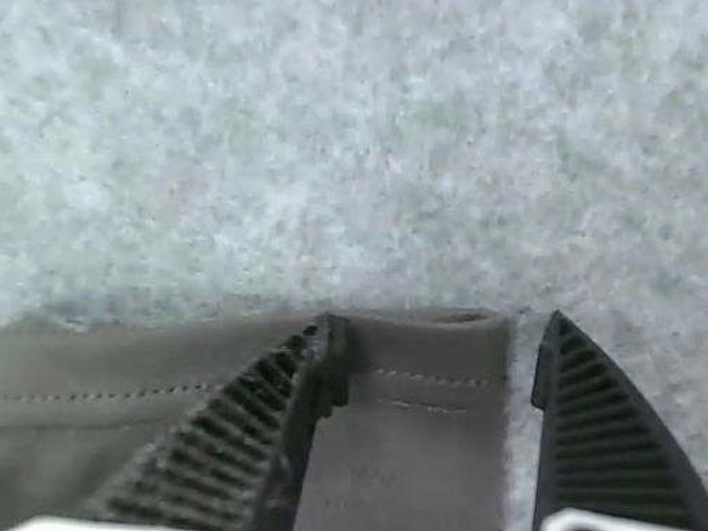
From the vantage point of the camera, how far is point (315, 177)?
11.7 centimetres

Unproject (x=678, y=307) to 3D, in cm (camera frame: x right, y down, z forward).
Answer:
(6.0, 0.8, 11.7)

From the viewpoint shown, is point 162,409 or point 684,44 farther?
point 162,409

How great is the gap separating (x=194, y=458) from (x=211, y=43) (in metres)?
0.068

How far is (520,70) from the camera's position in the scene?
0.353ft

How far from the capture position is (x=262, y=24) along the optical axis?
0.361 feet

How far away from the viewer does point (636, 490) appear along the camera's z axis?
0.274ft

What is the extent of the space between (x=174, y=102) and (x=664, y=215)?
89 millimetres

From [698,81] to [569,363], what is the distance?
0.052 meters

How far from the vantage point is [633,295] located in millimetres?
117

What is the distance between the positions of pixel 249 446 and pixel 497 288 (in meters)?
0.053

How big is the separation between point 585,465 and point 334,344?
4.9 cm

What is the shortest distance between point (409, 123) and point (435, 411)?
5.5cm

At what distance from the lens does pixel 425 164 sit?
11.4 cm

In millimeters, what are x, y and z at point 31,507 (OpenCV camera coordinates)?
(-65, 49, 135)

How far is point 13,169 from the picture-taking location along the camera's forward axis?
4.80 inches

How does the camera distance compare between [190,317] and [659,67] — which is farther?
[190,317]

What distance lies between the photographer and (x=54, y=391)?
129 millimetres

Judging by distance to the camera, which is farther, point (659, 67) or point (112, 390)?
point (112, 390)

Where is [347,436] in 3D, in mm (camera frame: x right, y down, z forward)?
(-1, 34, 129)

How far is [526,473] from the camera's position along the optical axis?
12.9 centimetres
